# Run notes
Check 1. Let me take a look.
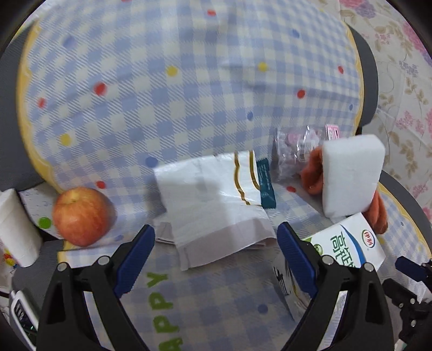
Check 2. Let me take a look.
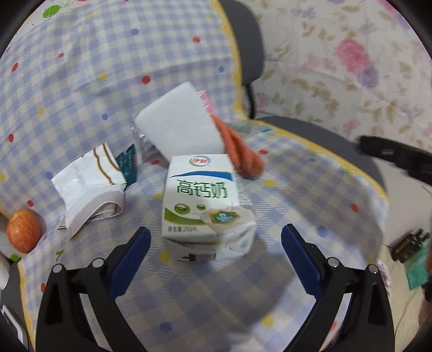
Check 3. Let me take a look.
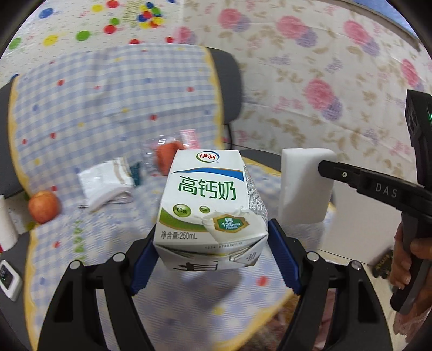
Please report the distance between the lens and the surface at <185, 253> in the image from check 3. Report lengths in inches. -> 3.5 in from the camera.
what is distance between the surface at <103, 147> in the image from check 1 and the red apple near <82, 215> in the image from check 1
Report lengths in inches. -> Best guess: 3.1 in.
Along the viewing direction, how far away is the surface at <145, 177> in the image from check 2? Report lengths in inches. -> About 8.7 in from the camera.
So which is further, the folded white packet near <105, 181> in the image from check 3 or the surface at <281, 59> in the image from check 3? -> I think the surface at <281, 59> in the image from check 3.
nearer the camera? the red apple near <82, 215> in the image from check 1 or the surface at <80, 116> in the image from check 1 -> The surface at <80, 116> in the image from check 1, by the look of it.
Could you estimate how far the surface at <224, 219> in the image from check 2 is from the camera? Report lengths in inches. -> I'd say 4.7 in.
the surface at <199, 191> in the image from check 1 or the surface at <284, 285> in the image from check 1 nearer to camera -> The surface at <284, 285> in the image from check 1 is nearer.
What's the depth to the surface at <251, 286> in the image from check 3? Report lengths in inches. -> Estimated at 6.6 in.
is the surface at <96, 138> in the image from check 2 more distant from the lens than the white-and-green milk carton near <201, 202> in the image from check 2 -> Yep.
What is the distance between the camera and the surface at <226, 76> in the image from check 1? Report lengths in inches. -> About 6.1 in.
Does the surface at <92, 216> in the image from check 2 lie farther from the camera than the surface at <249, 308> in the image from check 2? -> Yep.
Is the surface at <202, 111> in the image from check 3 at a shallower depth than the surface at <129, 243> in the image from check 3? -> Nope.
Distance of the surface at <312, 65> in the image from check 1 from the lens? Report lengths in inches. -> Close to 6.7 in.
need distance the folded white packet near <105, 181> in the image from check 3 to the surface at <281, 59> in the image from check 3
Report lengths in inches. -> Straight line: 25.8 in.
